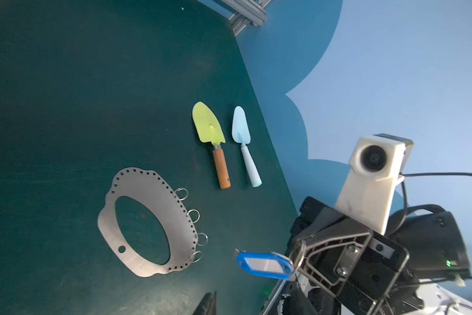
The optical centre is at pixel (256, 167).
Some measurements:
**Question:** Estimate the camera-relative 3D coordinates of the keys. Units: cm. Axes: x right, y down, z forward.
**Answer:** (0.9, 5.1, 13.7)

